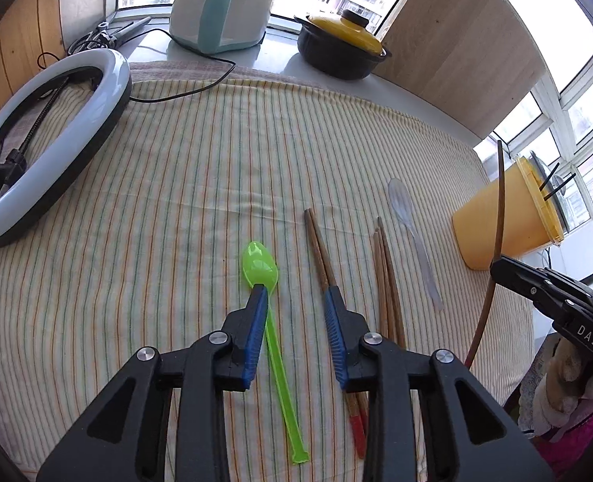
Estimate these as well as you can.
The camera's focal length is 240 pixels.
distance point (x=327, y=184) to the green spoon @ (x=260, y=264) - 0.110 m
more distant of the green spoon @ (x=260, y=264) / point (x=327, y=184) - point (x=327, y=184)
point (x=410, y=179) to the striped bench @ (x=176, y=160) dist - 0.275 m
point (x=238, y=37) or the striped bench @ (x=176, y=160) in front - the striped bench @ (x=176, y=160)
